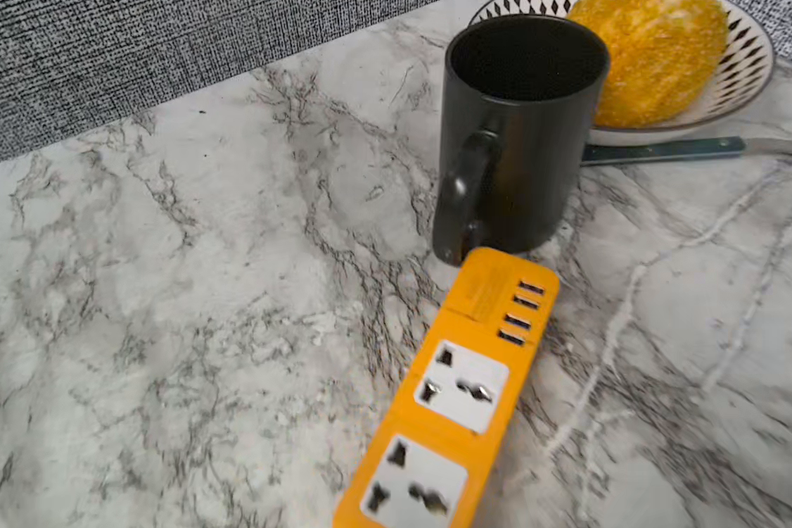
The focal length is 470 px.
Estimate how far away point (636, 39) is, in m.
0.290
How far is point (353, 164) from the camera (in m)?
0.351
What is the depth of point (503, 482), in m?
0.214
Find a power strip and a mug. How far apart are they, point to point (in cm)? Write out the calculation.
Power strip: pixel (409, 503), depth ~ 18.2 cm
Mug: pixel (527, 66), depth ~ 26.2 cm
Gap in the image plane ~ 20.9 cm
Depth gap = 26.2 - 18.2 = 8.0 cm
Total distance = sqrt(gap in the image plane**2 + depth gap**2) = sqrt(20.9**2 + 8.0**2) = 22.4 cm
